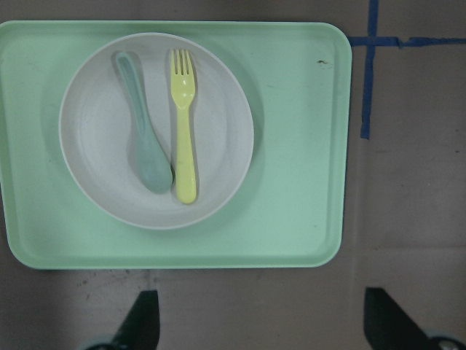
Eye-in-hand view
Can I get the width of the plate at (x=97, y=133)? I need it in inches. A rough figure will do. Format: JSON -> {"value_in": 8}
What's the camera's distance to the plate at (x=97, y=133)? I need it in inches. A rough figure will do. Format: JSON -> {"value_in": 14}
